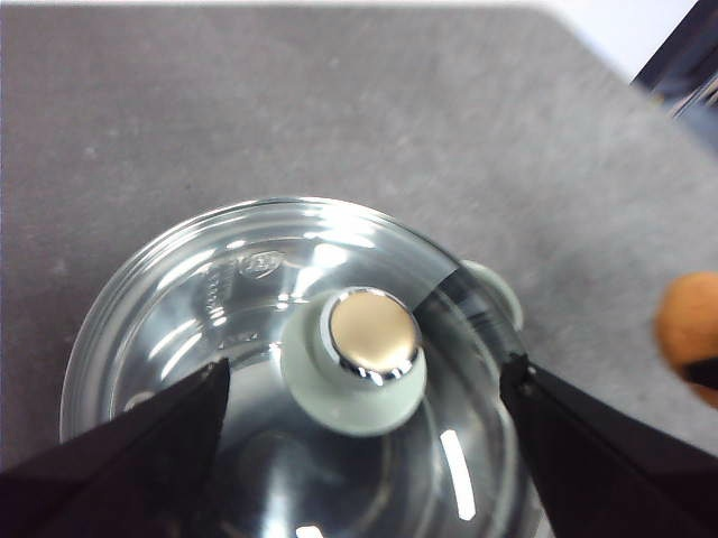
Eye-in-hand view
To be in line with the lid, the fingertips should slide 3.9 cm to the left.
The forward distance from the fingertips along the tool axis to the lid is 8.8 cm.
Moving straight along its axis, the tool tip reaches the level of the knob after 6.9 cm.
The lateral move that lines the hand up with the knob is 0.3 cm to the left.
